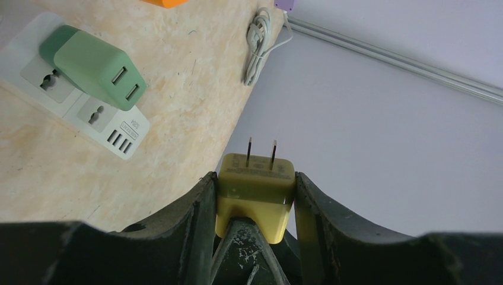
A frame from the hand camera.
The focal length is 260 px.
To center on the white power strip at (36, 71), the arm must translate left.
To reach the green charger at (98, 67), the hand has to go left.
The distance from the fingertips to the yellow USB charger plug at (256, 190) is 22 mm.
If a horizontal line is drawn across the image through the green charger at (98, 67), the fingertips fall below it.
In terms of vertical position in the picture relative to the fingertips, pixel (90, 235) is further down.
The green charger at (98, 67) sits 141 mm from the camera.
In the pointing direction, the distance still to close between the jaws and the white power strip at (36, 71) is 48 mm.
